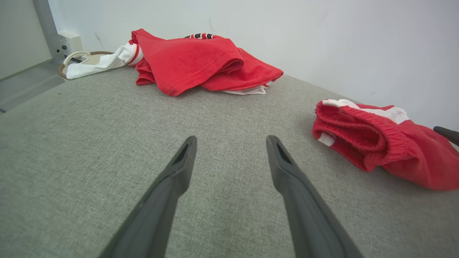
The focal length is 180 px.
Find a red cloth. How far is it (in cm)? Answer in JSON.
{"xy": [185, 63], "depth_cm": 22.3}
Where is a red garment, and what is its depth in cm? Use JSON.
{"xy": [378, 139], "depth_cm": 16.9}
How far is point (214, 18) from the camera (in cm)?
53.6
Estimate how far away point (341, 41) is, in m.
0.49
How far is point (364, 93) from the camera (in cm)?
54.6
